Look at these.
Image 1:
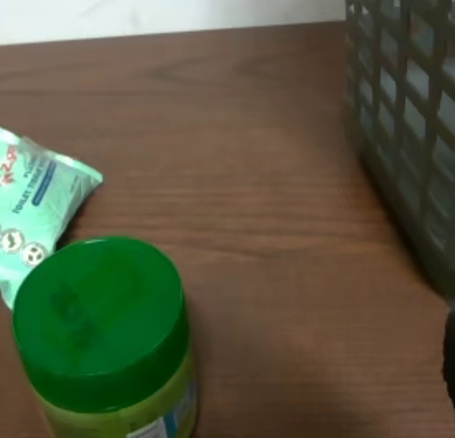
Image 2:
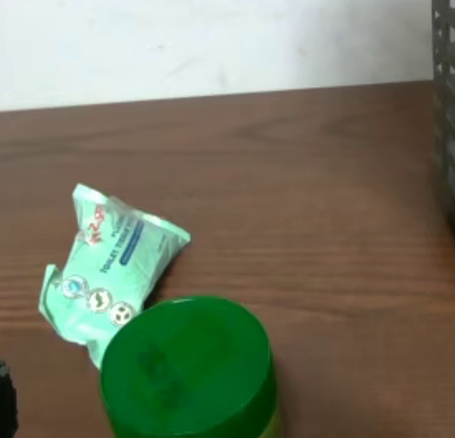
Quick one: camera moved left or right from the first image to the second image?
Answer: left
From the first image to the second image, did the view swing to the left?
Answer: yes
